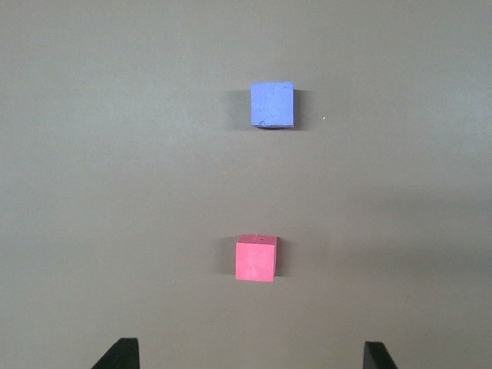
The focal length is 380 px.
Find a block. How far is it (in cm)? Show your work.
Pixel: (270, 97)
Endpoints: (272, 82), (272, 128)
Span in the image = 128 − 82 = 46 px
Physical span ≈ 6.3 cm
Depth = focal length × physical span / span in the image = 380 × 6.3 / 46 = 52.0 cm
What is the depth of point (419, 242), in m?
0.628
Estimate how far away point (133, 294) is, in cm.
67.4
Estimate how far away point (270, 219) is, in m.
0.635
